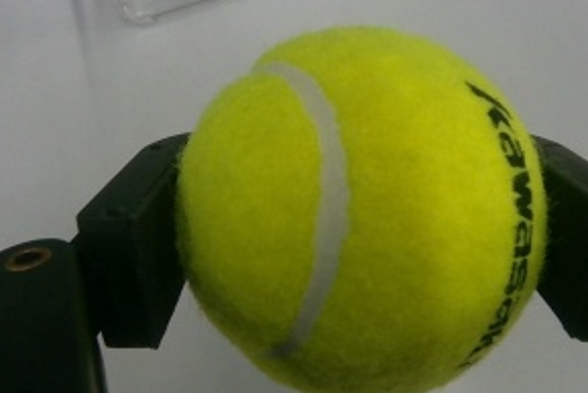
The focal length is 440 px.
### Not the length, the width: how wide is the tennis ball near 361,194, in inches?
Close to 2.5 in.

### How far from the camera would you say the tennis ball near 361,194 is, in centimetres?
6.4 cm from the camera.

